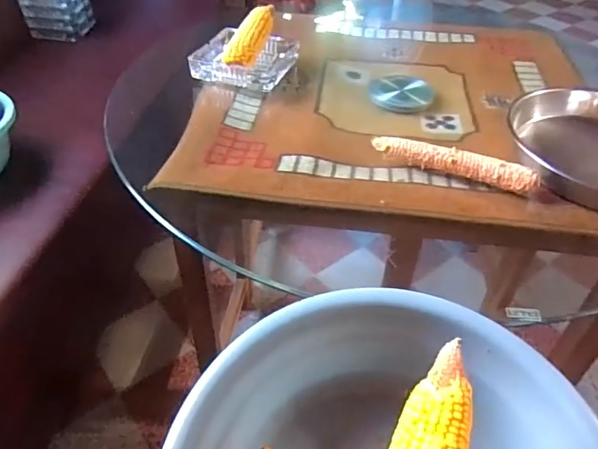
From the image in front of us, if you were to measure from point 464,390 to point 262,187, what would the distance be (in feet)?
1.212

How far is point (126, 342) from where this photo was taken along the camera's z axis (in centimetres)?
119.5

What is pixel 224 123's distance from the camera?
0.740 m

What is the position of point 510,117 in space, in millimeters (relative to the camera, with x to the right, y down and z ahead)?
(301, -152, 688)

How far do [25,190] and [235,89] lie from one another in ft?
1.584

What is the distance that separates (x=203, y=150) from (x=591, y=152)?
57.0 cm

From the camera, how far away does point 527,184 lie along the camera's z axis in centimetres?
60.1

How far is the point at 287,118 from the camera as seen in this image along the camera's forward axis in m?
0.756

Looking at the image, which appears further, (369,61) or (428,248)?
(428,248)

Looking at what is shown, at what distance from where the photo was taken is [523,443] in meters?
0.420

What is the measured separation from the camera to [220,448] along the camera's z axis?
0.408 meters

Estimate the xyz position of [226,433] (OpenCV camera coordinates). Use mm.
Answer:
(-61, 176, 413)

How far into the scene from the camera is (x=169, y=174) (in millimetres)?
630

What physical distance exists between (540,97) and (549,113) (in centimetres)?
2.7

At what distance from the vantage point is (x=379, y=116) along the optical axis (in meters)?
0.769

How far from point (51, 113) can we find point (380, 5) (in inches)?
67.35

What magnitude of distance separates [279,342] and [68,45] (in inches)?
51.77

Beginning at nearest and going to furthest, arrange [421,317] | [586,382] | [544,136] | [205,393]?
1. [205,393]
2. [421,317]
3. [544,136]
4. [586,382]

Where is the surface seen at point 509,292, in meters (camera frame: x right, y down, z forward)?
(0.469, 0.152, 1.084)

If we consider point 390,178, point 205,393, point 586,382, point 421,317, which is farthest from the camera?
point 586,382

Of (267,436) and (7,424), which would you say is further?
(7,424)

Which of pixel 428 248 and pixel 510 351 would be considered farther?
pixel 428 248

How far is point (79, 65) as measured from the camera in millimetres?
1289
